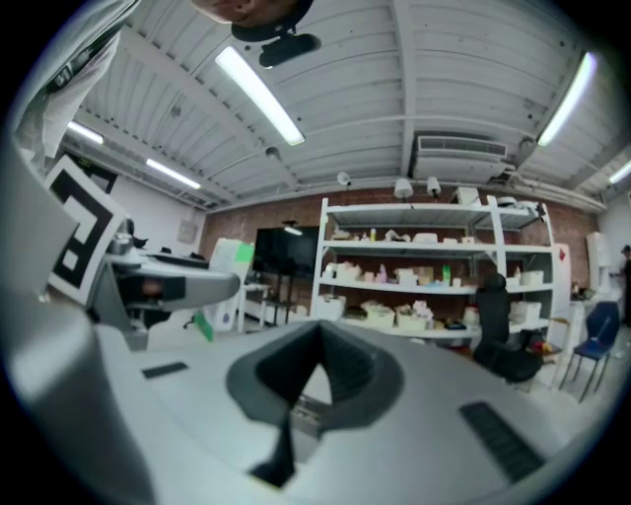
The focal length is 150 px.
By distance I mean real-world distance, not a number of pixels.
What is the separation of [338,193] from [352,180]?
0.33 metres

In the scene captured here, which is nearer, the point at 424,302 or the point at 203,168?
the point at 424,302

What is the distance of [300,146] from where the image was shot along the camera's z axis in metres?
1.94

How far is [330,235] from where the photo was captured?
197.7 centimetres

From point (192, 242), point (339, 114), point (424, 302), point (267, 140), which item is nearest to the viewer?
point (424, 302)

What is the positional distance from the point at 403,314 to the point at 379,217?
113.3 centimetres

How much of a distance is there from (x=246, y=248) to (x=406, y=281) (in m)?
1.42

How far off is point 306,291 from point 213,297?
230.7cm

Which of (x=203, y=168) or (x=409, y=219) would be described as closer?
(x=409, y=219)

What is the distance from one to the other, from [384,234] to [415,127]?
1457mm

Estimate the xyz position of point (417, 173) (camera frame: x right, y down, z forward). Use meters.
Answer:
(1.364, -1.046, 1.721)

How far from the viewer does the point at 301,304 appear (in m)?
2.30

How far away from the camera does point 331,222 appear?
6.644ft

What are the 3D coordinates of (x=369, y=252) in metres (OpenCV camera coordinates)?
(0.633, 0.053, 1.842)

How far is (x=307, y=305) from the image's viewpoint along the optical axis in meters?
2.26

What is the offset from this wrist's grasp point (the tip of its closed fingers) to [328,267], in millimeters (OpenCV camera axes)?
(107, 170, 1530)

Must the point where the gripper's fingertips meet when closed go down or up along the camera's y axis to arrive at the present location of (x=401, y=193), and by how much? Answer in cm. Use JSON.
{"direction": "up", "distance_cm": 67.1}

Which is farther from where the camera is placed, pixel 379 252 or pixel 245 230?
pixel 245 230

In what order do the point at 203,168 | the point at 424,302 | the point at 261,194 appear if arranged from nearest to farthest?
the point at 424,302 → the point at 203,168 → the point at 261,194

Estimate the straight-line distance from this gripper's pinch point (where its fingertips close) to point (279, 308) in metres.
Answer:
2.56

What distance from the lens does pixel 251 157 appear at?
2164 mm

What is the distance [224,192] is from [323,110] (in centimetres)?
308.5

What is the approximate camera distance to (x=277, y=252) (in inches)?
83.35

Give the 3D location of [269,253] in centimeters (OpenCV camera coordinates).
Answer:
(-76.1, 9.3, 217.1)

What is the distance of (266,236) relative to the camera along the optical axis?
2252mm

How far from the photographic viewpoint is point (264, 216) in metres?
3.01

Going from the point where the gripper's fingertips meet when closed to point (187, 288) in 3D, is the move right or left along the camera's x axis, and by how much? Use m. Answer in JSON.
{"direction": "left", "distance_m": 0.095}
